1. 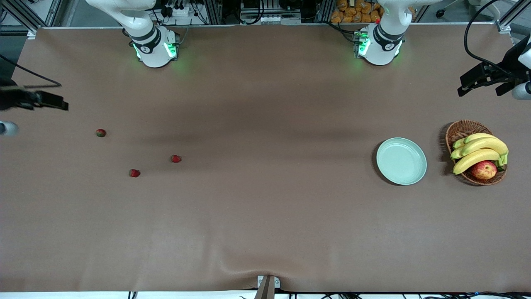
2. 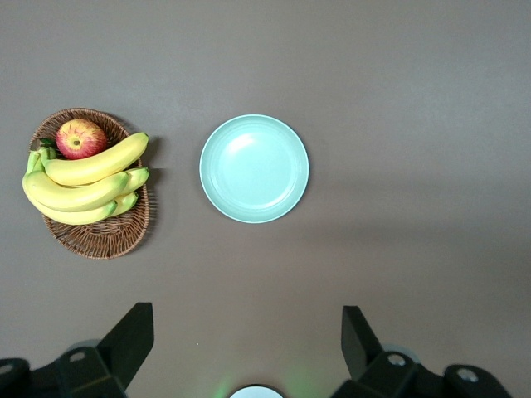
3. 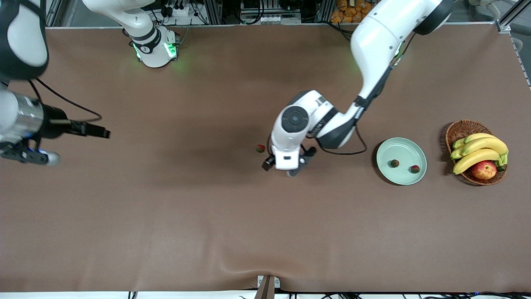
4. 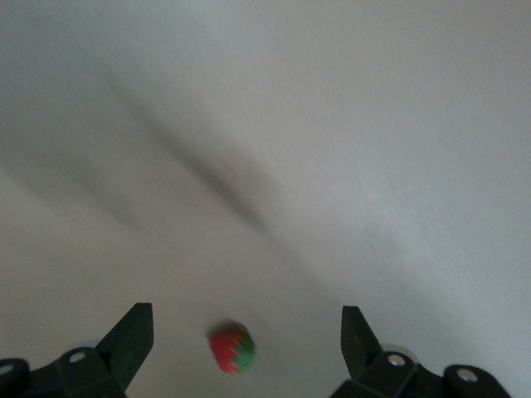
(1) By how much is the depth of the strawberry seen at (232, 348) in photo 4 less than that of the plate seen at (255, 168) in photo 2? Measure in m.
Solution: 0.345
